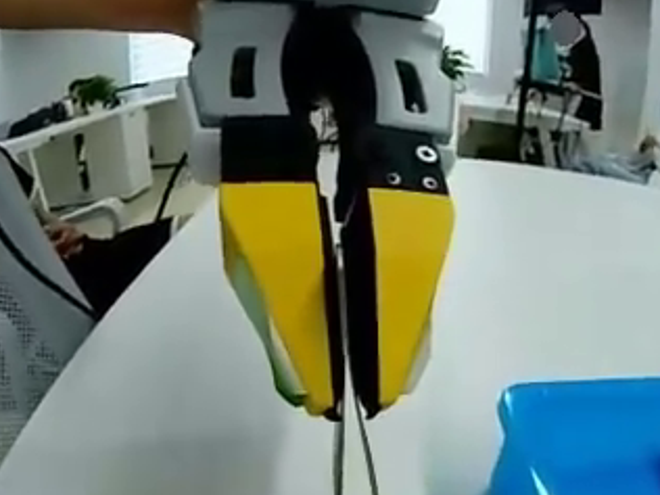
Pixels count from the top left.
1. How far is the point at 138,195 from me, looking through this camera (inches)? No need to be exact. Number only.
131
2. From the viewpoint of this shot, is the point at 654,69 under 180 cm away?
no
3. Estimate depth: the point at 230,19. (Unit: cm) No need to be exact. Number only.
13
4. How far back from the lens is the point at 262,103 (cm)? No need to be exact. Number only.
11
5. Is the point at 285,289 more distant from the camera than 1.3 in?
yes
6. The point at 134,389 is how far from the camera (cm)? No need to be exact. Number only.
22
